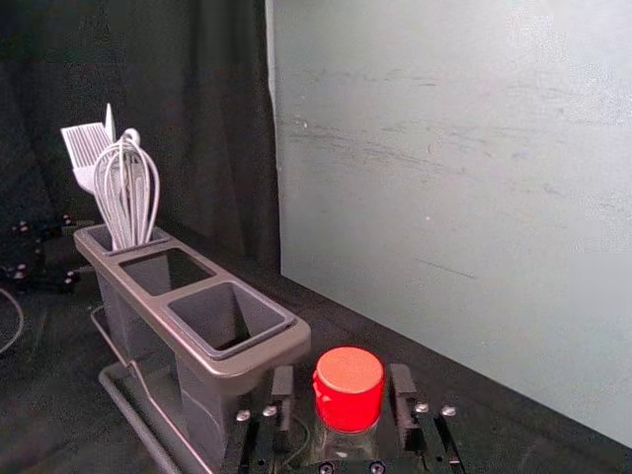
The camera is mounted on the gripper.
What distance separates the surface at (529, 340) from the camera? 671 millimeters from the camera.
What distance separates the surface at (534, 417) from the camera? 356 millimeters from the camera.
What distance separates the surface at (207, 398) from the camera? 209 millimeters from the camera.
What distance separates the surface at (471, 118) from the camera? 631 millimeters from the camera.
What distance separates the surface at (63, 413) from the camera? 349 millimeters from the camera.
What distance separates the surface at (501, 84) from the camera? 587 millimeters from the camera.
